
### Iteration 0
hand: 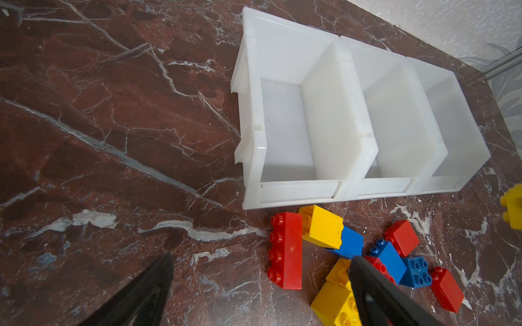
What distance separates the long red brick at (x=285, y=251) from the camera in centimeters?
Roughly 17.5 centimeters
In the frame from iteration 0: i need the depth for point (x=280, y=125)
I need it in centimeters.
Roughly 25.0 centimeters
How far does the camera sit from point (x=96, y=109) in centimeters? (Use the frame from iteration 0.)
Roughly 18.3 centimeters

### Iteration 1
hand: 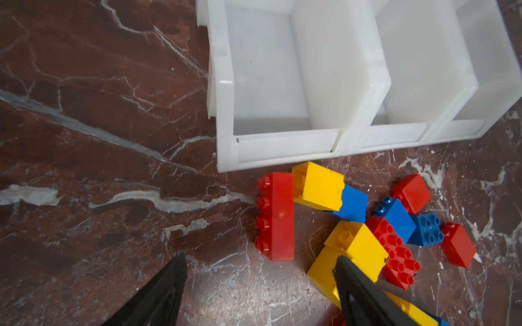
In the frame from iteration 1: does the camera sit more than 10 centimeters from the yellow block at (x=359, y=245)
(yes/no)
Yes

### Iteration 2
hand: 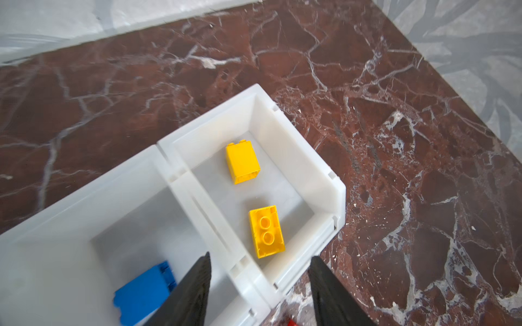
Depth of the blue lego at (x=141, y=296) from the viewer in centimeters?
Roughly 16.4 centimeters
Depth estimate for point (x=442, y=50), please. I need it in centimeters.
Roughly 42.9 centimeters
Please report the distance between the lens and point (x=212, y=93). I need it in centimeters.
Roughly 28.5 centimeters
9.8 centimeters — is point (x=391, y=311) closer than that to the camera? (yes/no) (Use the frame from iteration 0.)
Yes
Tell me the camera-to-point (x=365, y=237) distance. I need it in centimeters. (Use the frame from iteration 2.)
Roughly 25.2 centimeters

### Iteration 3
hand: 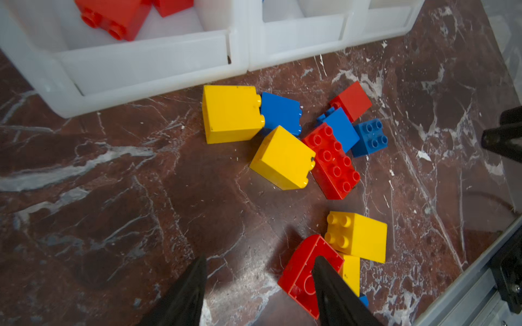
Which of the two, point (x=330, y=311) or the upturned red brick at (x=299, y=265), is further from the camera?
The upturned red brick at (x=299, y=265)

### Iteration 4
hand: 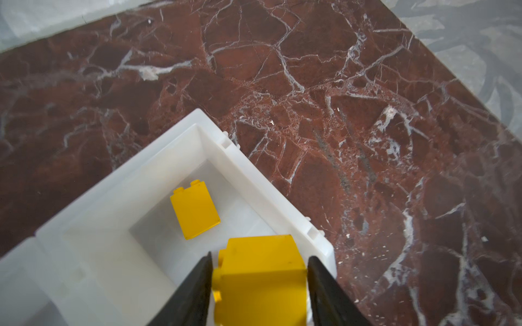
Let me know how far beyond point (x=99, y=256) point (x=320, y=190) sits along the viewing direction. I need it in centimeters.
Roughly 11.0 centimeters
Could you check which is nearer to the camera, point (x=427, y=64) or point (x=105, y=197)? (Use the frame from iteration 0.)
Point (x=105, y=197)
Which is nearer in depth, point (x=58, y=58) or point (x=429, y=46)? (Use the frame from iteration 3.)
Point (x=58, y=58)
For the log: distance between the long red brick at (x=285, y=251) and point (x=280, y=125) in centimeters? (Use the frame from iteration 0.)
Roughly 14.7 centimeters
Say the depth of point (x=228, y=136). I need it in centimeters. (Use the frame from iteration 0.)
Roughly 22.3 centimeters
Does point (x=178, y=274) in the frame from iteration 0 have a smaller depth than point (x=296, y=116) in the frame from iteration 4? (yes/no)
Yes
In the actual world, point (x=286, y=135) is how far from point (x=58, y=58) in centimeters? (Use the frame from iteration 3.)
Roughly 13.5 centimeters
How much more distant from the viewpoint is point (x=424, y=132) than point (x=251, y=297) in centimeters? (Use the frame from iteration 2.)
Roughly 18.4 centimeters
